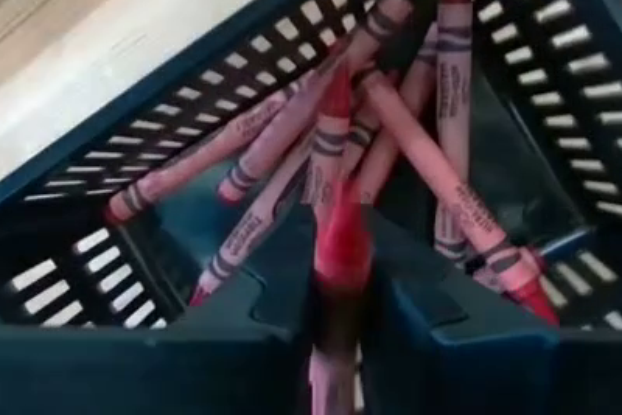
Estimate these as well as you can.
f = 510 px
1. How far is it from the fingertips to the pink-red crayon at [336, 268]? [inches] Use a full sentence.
The pink-red crayon at [336, 268] is located 1.1 inches from the end effector's fingertips.
